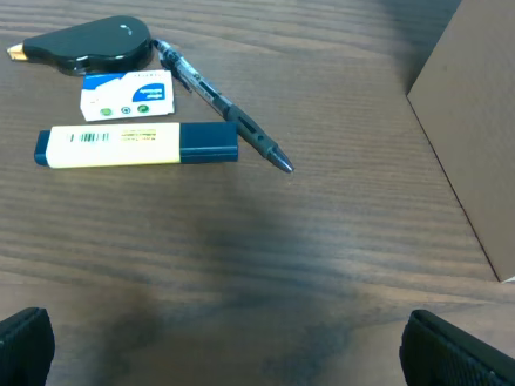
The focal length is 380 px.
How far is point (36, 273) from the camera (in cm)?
19.1
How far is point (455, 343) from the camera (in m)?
0.075
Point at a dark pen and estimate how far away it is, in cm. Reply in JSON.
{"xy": [173, 61], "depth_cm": 26.0}
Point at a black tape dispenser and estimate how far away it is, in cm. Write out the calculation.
Location: (102, 46)
Endpoints: (9, 56), (150, 40)
Apparent size = sqrt((150 - 9)^2 + (56 - 40)^2) = 142 px
Real size: about 10.1 cm
Distance = focal length * real size / apparent size = 380 * 10.1 / 142 = 27.0 cm
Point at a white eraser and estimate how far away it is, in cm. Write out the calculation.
Location: (121, 95)
Endpoints: (81, 98), (172, 92)
Apparent size = sqrt((172 - 81)^2 + (98 - 92)^2) = 91 px
Real size: about 5.5 cm
Distance = focal length * real size / apparent size = 380 * 5.5 / 91 = 23.0 cm
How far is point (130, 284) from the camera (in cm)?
19.0
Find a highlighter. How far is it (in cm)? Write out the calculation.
Location: (102, 146)
Endpoints: (35, 147), (237, 141)
Apparent size = sqrt((237 - 35)^2 + (147 - 141)^2) = 202 px
Real size: about 11.5 cm
Distance = focal length * real size / apparent size = 380 * 11.5 / 202 = 21.6 cm
